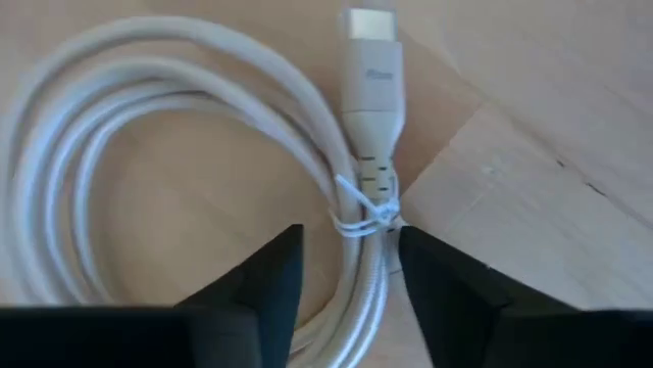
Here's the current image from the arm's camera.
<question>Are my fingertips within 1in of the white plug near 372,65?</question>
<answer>No.</answer>
